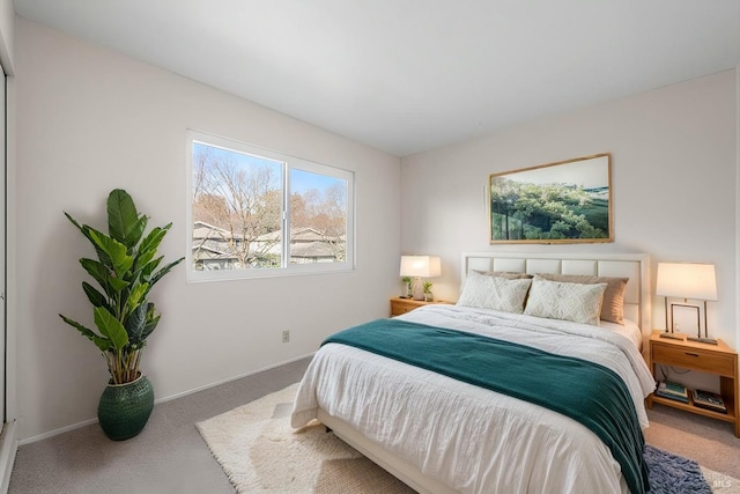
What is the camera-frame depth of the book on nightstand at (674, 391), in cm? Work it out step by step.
Edges: (655, 390), (689, 398)
Real size across the line of sight ≈ 26.3 cm
Apparent size = √((689 − 655)² + (398 − 390)²) = 35 px
Focal length ≈ 310 px
Distance = focal length × real size ÷ apparent size = 310 × 26.3 ÷ 35 = 232.9 cm
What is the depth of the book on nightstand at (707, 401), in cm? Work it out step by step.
Edges: (692, 398), (726, 407)
Real size across the line of sight ≈ 25.6 cm
Apparent size = √((726 − 692)² + (407 − 398)²) = 35 px
Distance = focal length × real size ÷ apparent size = 310 × 25.6 ÷ 35 = 226.7 cm
